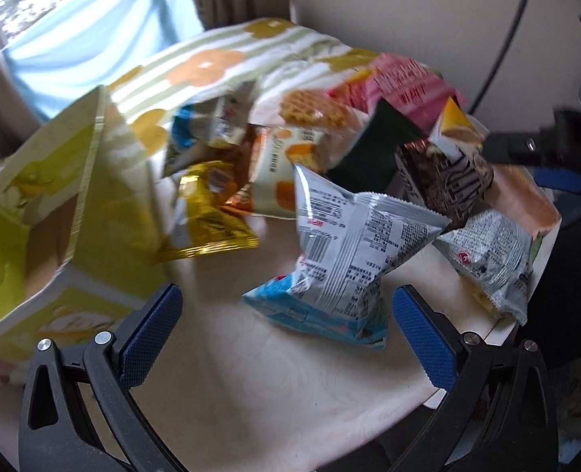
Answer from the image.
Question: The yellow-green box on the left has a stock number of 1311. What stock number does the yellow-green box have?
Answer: Its stock number is 1311.

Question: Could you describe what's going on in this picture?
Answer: A collection of crumpled, shiny wrappers and packets is scattered on a pale table, with an open yellow-green box at the left. A patterned cloth with stripes and orange shapes lies behind them, and dark gripper parts show along the bottom and right edges.

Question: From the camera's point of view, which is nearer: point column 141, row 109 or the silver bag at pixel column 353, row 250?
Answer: the silver bag at pixel column 353, row 250

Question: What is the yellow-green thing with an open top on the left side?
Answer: It is an open box that looks like cardboard.

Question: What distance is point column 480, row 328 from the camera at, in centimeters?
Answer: 18.7 cm

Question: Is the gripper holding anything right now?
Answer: No, nothing

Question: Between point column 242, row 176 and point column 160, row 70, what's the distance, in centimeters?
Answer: 91.0 cm

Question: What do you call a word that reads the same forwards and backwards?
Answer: It is called a palindrome.

